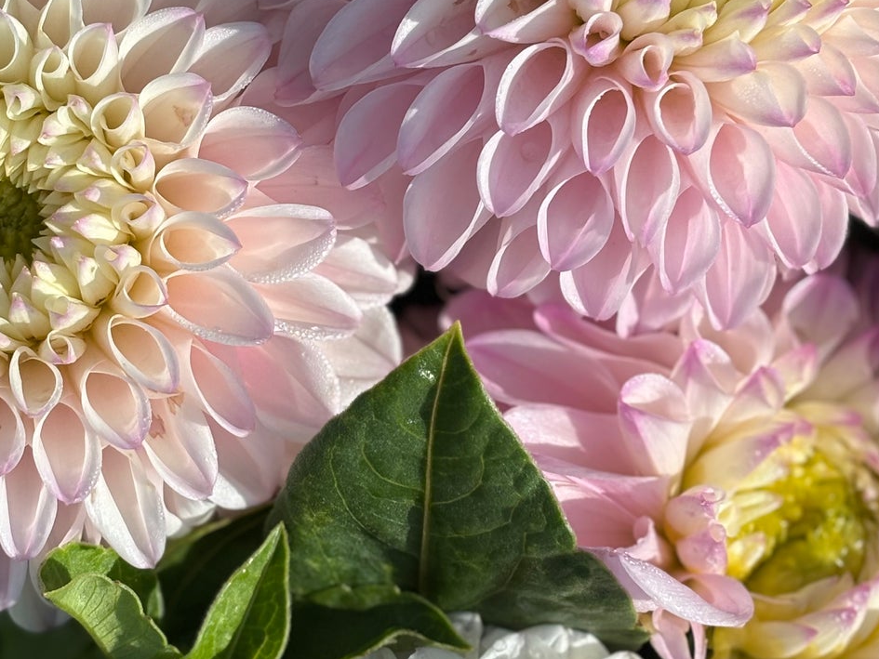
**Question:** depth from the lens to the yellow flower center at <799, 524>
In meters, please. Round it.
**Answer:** 0.38 m

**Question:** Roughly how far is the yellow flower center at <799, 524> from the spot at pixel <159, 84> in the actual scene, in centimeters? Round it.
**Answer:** 13 cm

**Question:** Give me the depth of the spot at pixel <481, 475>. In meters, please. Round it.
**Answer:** 0.33 m

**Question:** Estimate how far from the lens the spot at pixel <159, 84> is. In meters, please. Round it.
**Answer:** 0.33 m

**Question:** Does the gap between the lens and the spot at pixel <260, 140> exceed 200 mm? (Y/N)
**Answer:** Y

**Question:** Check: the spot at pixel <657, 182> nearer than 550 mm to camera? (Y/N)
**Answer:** Y

